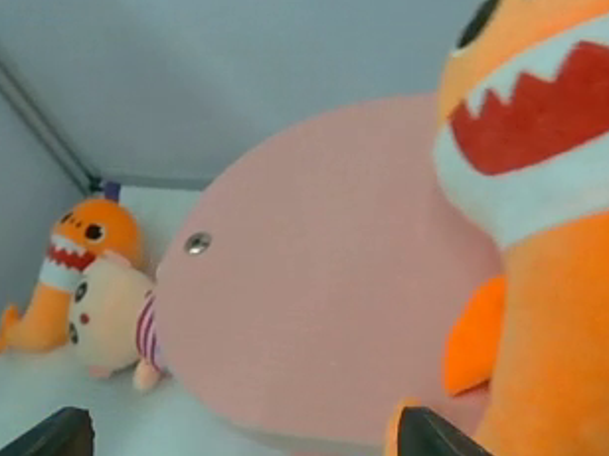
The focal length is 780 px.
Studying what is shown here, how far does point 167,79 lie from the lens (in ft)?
2.89

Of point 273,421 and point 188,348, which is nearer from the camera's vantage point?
point 273,421

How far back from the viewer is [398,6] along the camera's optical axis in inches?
26.78

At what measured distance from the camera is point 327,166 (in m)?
0.36

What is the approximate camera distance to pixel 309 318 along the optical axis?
0.31m

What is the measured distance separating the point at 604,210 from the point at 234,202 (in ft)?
0.67

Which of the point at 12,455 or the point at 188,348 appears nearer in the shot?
the point at 12,455

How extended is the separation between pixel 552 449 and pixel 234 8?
0.63 metres

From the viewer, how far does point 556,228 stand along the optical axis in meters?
0.21

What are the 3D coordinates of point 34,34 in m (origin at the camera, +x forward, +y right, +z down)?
(0.913, -0.314, -0.224)

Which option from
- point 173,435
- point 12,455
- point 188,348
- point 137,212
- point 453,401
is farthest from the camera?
point 137,212

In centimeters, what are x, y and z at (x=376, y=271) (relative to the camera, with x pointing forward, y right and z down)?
(31.2, 2.9, 1.8)

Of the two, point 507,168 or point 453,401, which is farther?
point 453,401

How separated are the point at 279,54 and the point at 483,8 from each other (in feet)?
1.76

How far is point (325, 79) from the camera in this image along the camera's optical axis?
2.568 ft

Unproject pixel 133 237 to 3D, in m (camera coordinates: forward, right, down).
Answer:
(0.878, -0.195, 0.012)

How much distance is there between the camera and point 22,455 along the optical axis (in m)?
0.11

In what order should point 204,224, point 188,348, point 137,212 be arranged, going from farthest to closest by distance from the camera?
point 137,212
point 204,224
point 188,348

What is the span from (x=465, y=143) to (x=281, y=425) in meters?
0.12

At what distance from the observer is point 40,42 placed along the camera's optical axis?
921 mm

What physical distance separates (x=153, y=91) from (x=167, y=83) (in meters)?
0.03

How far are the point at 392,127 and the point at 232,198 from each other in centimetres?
8.2

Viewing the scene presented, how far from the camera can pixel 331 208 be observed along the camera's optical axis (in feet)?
1.14
